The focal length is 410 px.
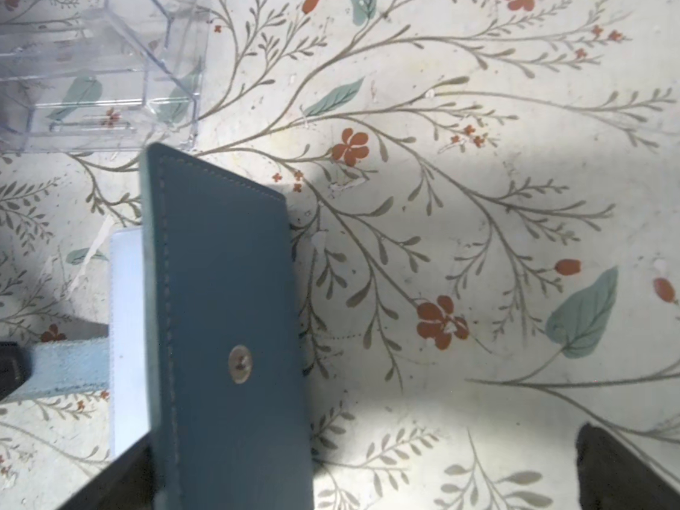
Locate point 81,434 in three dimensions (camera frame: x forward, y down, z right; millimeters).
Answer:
(199, 73, -113)

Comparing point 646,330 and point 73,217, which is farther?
point 73,217

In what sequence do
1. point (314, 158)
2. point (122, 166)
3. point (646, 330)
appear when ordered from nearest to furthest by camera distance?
point (646, 330) → point (314, 158) → point (122, 166)

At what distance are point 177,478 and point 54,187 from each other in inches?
7.12

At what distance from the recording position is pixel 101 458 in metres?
0.19

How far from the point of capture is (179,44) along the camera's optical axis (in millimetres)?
200

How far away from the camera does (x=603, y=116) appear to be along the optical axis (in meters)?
0.14

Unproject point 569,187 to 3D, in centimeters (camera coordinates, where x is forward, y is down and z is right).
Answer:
(14.1, -2.4, 8.5)

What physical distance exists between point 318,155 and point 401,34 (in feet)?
0.20

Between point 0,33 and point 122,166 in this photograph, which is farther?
point 0,33

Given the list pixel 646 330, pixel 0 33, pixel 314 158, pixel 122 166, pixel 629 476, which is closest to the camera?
pixel 629 476

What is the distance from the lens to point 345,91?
0.17m

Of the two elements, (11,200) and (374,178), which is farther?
(11,200)

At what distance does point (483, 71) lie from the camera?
0.503 ft

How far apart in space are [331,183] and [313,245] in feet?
0.08

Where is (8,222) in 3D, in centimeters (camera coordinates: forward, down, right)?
(22.4, -1.7, -16.7)

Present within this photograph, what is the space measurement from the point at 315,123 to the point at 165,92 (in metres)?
0.08

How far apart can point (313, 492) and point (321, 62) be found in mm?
164

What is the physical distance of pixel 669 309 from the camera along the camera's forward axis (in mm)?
129

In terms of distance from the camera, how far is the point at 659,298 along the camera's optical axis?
13.0cm

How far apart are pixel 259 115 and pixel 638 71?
154 millimetres

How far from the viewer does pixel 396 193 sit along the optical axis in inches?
6.35

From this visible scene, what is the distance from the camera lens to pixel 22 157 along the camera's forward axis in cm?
22.5
